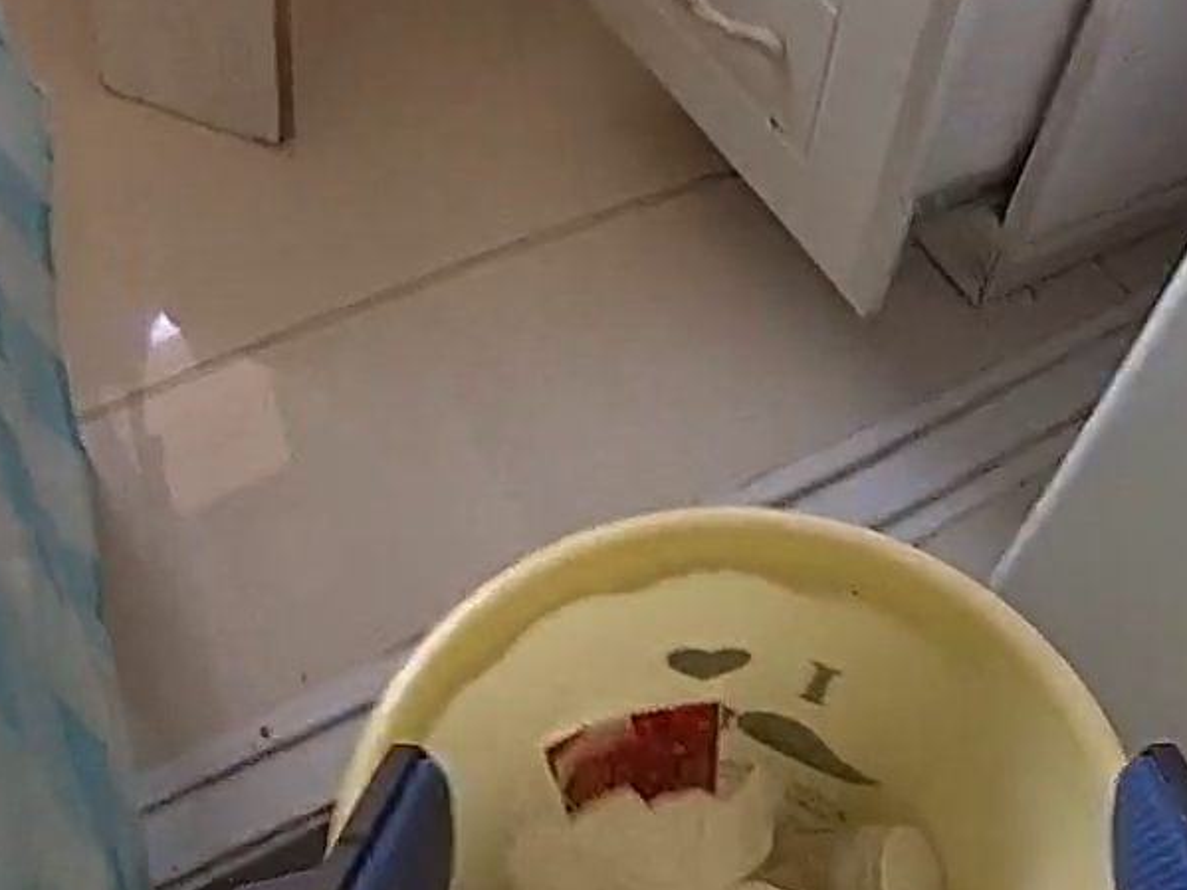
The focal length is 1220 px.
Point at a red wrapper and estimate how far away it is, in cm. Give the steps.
Location: (641, 756)
Edges: (552, 768), (721, 744)
Size in the image = √((721 - 552)² + (768 - 744)²) = 171 px
Real size ≈ 6.2 cm
Distance from the camera = focal length · real size / size in the image = 1220 · 6.2 / 171 = 44.2 cm
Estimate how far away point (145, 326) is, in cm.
65.5
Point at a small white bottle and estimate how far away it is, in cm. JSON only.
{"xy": [886, 877], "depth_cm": 40.6}
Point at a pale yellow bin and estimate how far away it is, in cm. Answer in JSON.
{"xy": [987, 692], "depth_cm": 35.8}
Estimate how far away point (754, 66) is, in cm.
61.6
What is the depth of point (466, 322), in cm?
69.3
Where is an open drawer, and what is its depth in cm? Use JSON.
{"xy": [785, 0], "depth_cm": 56.8}
